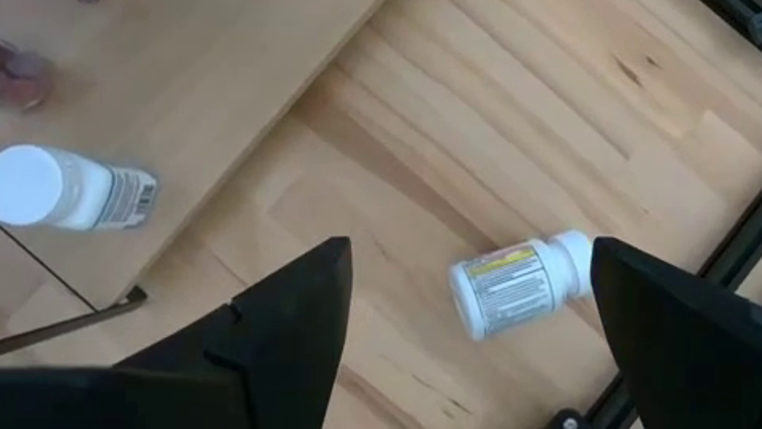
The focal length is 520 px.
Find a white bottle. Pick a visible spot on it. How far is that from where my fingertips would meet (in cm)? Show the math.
Where the fingertips would meet: at (479, 257), depth: about 10.9 cm
White bottle: at (45, 187), depth: about 24.9 cm
Ahead = object depth - fingertip depth = 24.9 - 10.9 = 14.0 cm
Right of the fingertips: about -19.5 cm
Down from the fingertips: about -1.0 cm
Straight-line distance = sqrt(ahead^2 + right^2 + down^2) = sqrt(14.0^2 + (-19.5)^2 + (-1.0)^2) = 24.0 cm
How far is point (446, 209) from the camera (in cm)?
38.3
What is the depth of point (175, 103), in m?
0.34
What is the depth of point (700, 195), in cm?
39.1
